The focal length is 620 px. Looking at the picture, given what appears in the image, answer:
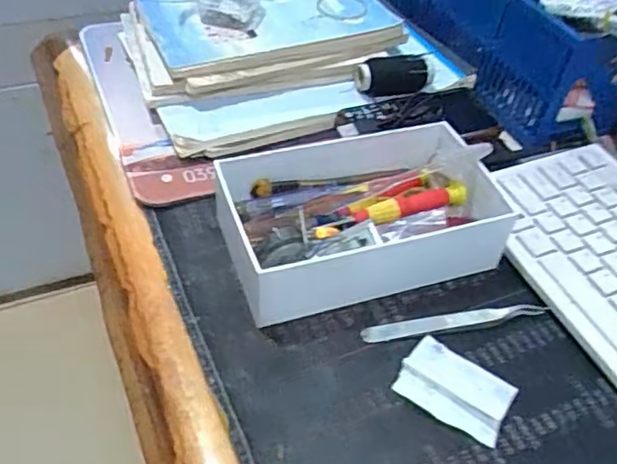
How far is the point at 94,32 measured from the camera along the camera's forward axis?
55.5 centimetres

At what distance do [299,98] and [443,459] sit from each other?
0.29m

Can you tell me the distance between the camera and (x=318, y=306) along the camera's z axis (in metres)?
0.38

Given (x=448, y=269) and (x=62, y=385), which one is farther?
(x=62, y=385)

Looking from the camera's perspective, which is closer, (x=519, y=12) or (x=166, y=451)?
(x=166, y=451)

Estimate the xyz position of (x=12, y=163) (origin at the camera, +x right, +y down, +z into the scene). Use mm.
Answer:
(-494, -115, 1036)

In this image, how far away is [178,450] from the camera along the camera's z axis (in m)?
0.33

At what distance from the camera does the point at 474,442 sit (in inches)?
12.92

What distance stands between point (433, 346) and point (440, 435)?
0.05 m

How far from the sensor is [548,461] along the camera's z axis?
326 millimetres

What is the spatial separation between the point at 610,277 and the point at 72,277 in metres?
1.09

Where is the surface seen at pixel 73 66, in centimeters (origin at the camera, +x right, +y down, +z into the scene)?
(-20.9, -14.7, 55.2)

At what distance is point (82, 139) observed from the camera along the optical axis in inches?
19.12

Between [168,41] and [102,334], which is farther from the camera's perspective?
[102,334]

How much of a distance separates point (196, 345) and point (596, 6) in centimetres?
36.0

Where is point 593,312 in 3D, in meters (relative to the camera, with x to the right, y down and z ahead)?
(0.175, 0.049, 0.382)

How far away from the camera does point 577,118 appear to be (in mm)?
503

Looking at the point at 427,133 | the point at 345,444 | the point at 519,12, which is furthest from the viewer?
the point at 519,12

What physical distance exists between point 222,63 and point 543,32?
0.24 meters

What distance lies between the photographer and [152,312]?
1.237 ft

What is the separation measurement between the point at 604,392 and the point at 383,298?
136mm

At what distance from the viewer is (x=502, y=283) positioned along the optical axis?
1.337 ft

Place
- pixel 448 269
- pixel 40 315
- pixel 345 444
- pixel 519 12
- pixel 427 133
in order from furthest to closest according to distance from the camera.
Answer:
1. pixel 40 315
2. pixel 519 12
3. pixel 427 133
4. pixel 448 269
5. pixel 345 444
